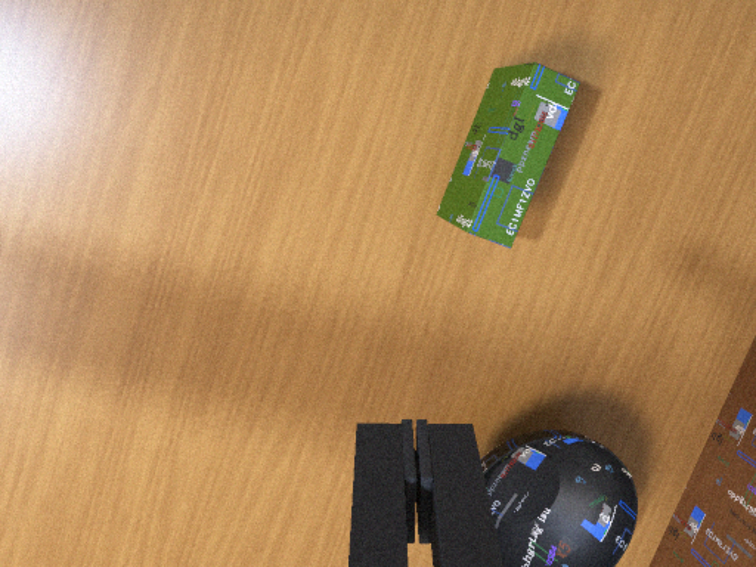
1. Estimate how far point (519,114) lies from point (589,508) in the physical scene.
35.9 cm
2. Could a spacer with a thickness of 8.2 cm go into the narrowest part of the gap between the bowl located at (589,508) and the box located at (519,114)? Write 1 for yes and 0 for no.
1
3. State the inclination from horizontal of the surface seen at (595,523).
50°
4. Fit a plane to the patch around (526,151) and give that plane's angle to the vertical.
90°
